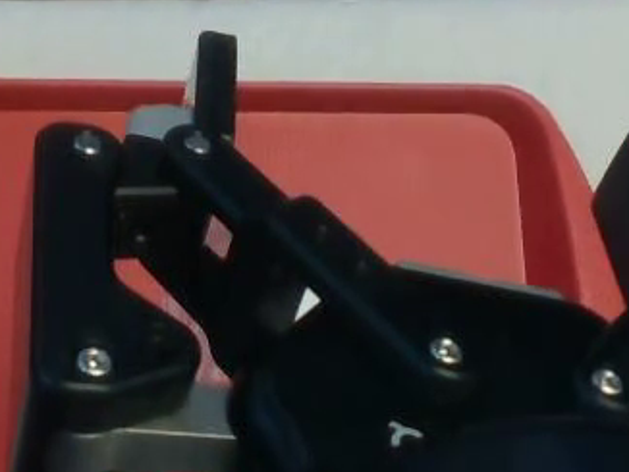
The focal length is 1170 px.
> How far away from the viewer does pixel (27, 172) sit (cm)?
52.3
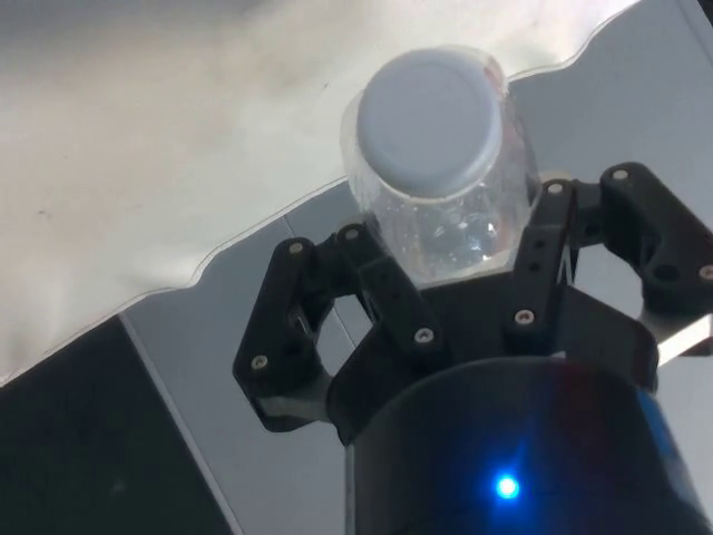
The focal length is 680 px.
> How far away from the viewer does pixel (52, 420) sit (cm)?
108.8
